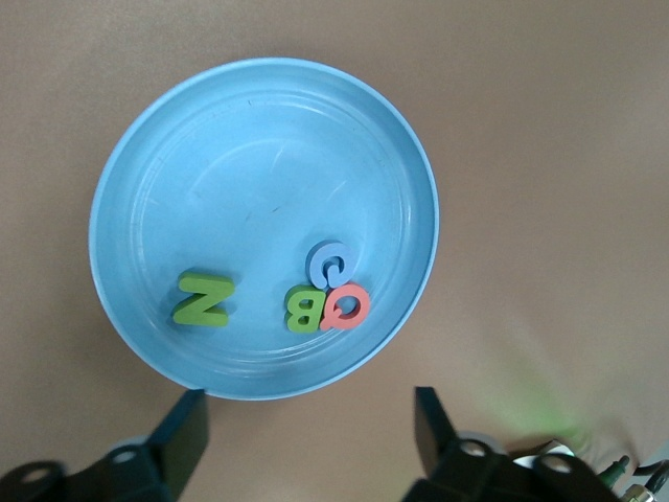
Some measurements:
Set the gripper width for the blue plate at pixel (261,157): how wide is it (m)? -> 0.196
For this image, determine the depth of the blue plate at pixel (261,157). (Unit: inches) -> 9.1
